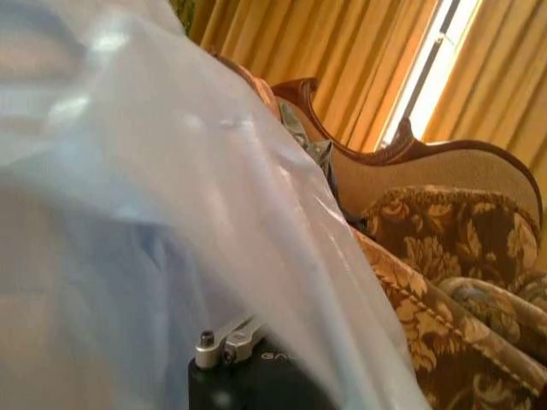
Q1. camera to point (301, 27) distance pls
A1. 7.3 feet

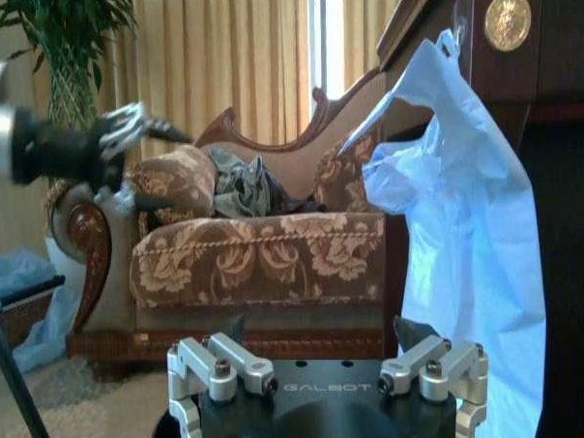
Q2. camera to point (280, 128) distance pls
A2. 8.4 feet

